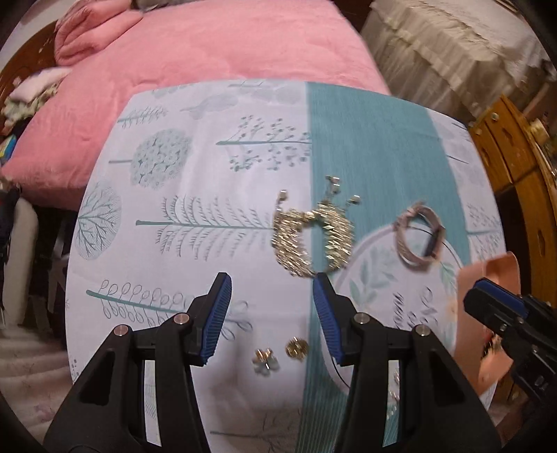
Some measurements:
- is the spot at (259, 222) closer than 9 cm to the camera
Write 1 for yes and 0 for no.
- 0
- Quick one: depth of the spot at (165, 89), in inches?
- 10.7 in
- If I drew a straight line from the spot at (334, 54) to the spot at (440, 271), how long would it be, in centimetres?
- 69.5 cm
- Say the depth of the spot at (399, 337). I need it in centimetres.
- 6.3 cm
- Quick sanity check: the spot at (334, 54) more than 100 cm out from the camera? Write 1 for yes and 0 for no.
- 0
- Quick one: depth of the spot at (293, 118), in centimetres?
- 24.7 cm
